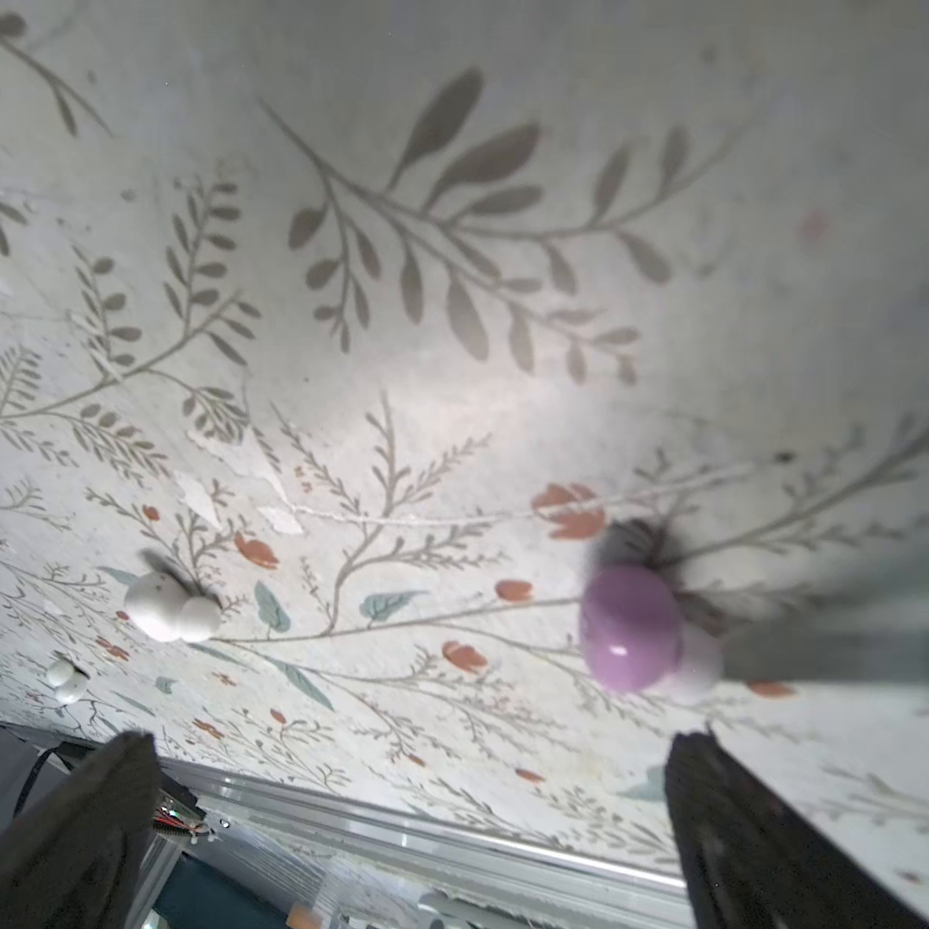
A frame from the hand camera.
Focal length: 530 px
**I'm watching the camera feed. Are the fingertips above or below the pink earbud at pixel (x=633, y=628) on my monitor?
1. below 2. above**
1

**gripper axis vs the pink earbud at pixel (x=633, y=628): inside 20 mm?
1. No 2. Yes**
1

